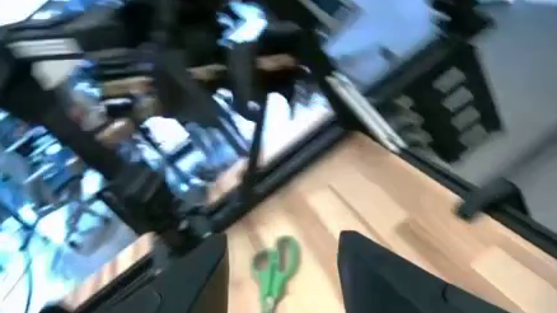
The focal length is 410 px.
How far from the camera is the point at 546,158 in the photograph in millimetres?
1275

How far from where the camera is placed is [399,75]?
26.97 inches

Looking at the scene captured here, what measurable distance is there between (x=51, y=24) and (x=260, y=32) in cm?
28.8

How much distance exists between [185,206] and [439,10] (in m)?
0.512

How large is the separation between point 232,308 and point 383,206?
24.7 centimetres

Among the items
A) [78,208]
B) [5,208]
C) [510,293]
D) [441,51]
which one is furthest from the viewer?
[5,208]

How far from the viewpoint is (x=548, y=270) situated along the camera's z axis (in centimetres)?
37.1

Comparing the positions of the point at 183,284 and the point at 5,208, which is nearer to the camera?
the point at 183,284

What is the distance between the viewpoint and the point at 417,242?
0.472 meters

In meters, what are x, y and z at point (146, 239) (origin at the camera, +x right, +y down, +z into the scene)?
(-0.266, 0.168, 0.807)

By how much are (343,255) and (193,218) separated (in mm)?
642

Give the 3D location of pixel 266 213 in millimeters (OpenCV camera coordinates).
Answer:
(-21, 94, 678)

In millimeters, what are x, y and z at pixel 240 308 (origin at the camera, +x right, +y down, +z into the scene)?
(-51, 206, 545)

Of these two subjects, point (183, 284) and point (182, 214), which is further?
point (182, 214)

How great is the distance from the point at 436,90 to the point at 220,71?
1.479ft

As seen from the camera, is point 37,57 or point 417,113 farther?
point 417,113

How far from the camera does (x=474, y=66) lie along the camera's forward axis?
0.689 meters

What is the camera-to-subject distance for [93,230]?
3271 millimetres

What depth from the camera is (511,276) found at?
385 millimetres

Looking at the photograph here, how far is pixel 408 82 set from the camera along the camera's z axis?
2.200ft

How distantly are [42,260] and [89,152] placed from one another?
352.9 cm

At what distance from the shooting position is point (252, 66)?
0.346m

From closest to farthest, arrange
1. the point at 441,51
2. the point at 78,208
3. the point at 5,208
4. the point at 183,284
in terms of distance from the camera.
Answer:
1. the point at 183,284
2. the point at 441,51
3. the point at 78,208
4. the point at 5,208
